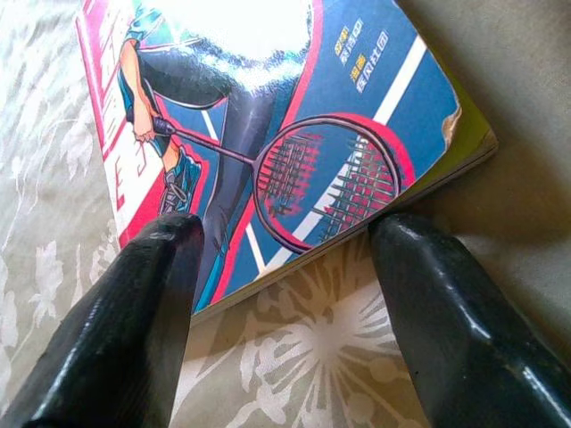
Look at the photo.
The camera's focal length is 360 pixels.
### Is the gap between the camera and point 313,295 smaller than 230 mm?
yes

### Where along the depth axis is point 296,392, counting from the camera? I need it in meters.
0.109 m

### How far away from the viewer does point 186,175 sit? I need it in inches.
5.2 in

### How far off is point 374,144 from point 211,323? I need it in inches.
3.5 in

